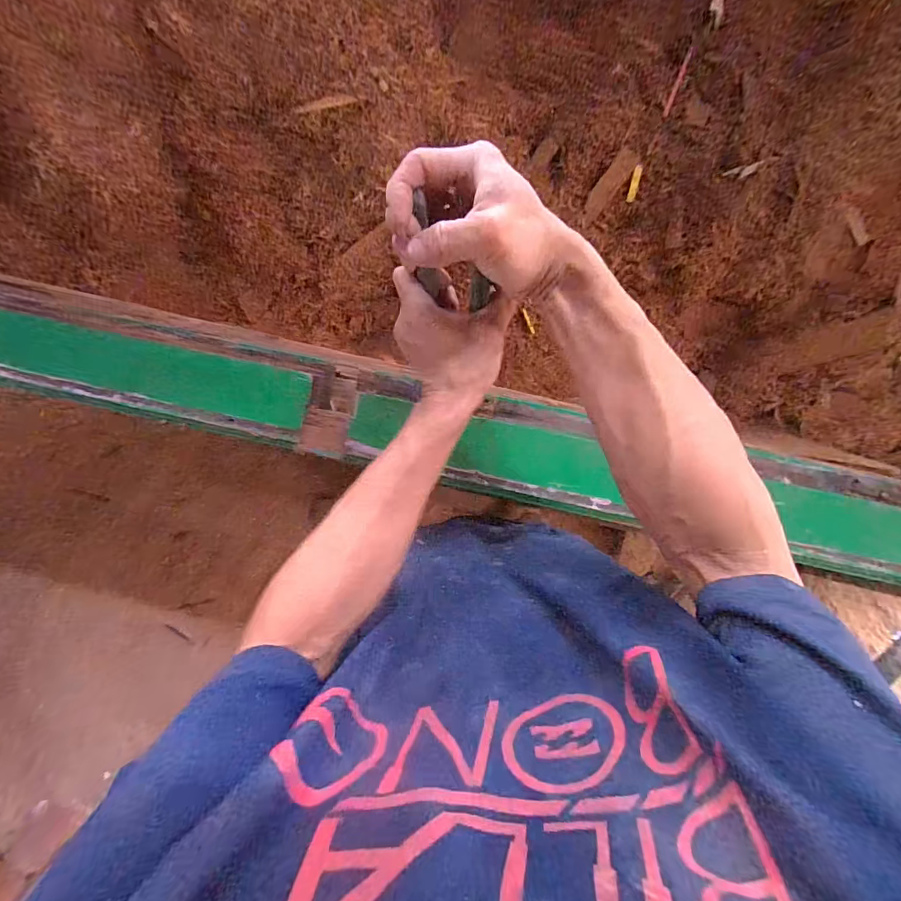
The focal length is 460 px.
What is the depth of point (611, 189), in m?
0.813
